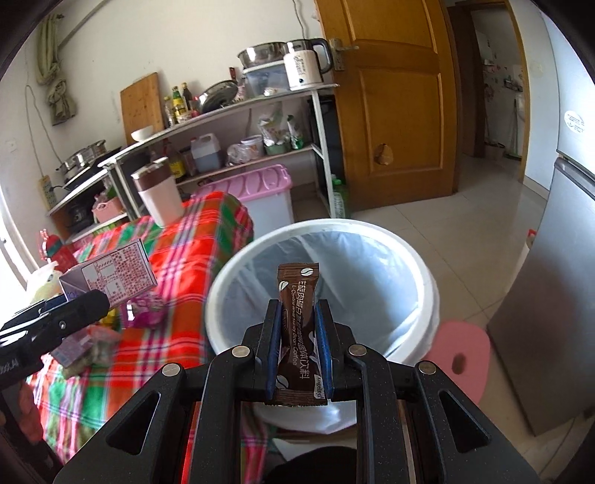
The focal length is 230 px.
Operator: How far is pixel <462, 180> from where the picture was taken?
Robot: around 1454 mm
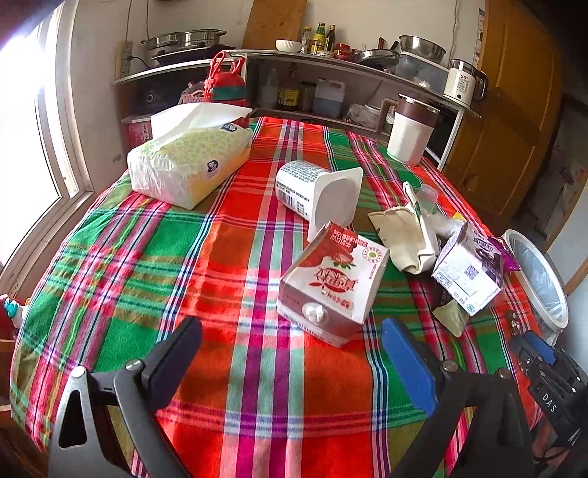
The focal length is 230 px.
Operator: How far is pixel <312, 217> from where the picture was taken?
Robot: around 179 mm
